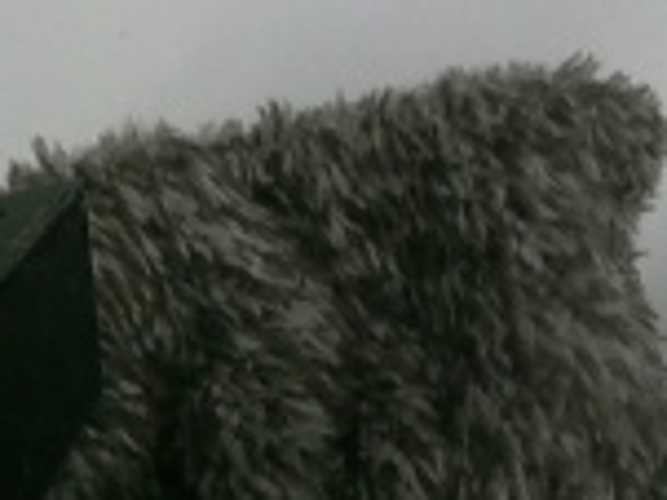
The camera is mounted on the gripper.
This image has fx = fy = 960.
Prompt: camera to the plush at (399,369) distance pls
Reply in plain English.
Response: The depth at the plush at (399,369) is 11.1 centimetres.

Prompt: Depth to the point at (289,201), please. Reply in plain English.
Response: From the look of it, the point at (289,201) is 12.3 centimetres from the camera.

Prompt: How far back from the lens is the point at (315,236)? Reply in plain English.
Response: The camera is separated from the point at (315,236) by 12.0 centimetres.

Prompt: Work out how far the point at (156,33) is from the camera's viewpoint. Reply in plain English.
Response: Looking through the camera, the point at (156,33) is about 17.1 centimetres away.

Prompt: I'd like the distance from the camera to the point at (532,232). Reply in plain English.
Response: The point at (532,232) sits 10.6 centimetres from the camera.

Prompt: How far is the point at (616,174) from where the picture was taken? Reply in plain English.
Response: Looking through the camera, the point at (616,174) is about 11.5 centimetres away.

